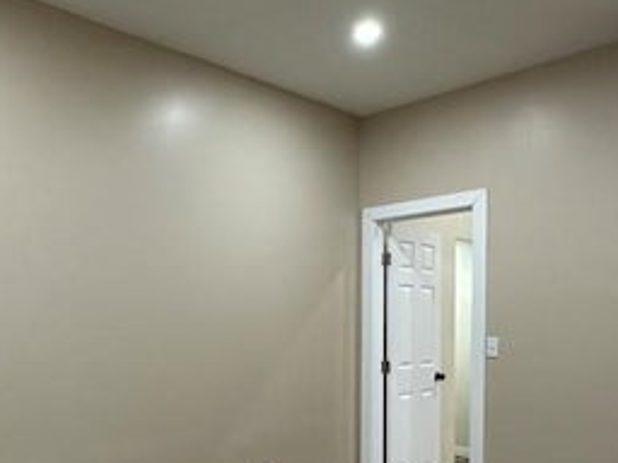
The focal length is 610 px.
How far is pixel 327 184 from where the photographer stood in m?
4.45

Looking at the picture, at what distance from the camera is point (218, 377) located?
3512mm

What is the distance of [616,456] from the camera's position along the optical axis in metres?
3.32

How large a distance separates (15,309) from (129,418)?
0.83 meters

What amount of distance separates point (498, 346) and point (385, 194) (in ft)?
4.37

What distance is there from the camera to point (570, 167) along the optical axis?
147 inches

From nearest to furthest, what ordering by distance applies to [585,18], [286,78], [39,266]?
[39,266]
[585,18]
[286,78]

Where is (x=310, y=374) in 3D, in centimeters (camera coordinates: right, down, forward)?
(-1, 101, 410)

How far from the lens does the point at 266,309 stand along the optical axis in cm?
386

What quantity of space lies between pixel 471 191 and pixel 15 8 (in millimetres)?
2751

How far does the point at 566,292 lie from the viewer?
3644 millimetres

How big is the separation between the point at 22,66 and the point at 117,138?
0.54 meters

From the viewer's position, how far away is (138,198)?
10.6 ft

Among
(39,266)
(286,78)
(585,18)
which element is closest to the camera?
(39,266)

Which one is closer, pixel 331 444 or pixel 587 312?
pixel 587 312

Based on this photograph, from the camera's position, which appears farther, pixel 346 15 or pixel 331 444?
pixel 331 444

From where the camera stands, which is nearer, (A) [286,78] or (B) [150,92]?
(B) [150,92]

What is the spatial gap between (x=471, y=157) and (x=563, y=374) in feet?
4.74

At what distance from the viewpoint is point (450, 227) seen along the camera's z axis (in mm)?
5670

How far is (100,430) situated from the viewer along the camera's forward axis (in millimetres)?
2874

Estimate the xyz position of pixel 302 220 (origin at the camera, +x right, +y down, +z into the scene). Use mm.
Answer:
(-64, -31, 4212)

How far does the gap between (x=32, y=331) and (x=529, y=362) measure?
9.16ft

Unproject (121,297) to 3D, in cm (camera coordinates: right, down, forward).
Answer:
(-98, 36, 308)
